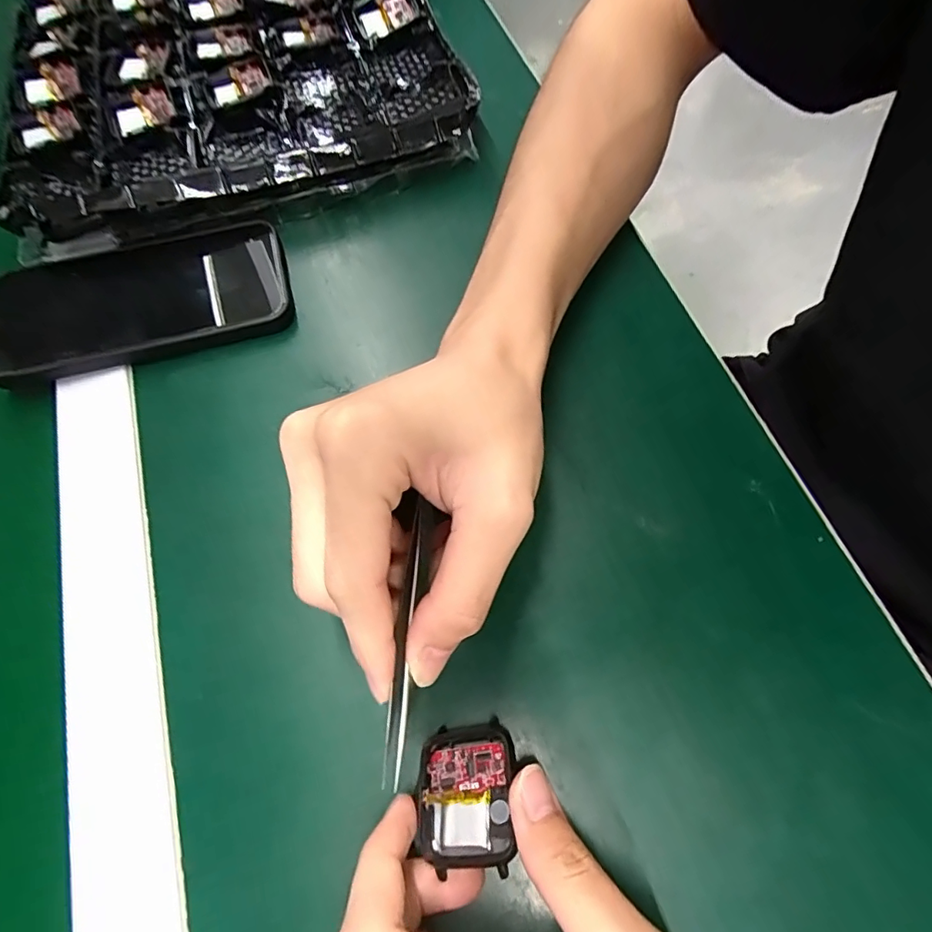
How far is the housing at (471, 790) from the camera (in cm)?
18.3
